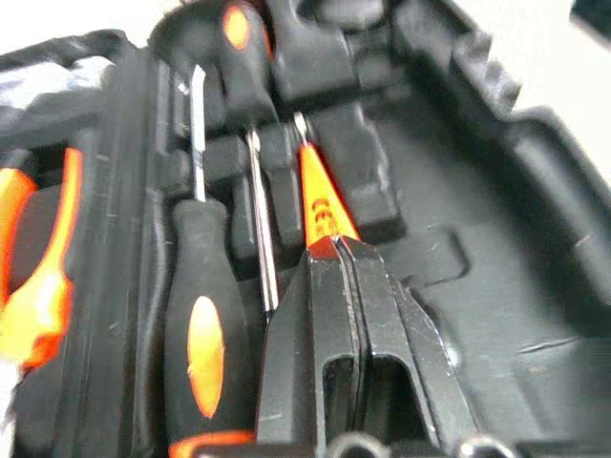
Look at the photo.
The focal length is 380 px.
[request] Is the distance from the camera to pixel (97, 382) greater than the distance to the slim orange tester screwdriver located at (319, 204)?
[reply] nope
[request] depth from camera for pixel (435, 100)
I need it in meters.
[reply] 0.140 metres
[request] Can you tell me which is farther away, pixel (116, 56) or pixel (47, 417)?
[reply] pixel (116, 56)
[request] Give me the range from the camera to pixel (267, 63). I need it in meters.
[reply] 0.143 metres
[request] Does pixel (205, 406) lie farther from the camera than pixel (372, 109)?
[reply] nope
